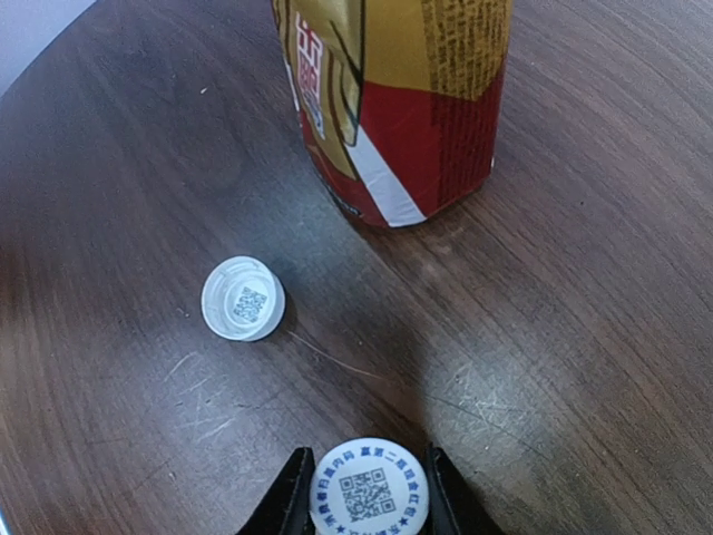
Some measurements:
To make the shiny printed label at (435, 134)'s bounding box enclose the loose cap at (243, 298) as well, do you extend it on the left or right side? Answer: left
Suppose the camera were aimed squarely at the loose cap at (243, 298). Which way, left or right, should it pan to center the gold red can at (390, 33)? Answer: right
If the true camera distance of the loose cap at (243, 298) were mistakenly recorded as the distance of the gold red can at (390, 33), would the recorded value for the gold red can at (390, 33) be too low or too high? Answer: too high
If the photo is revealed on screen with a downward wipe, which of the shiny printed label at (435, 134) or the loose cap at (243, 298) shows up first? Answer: the shiny printed label
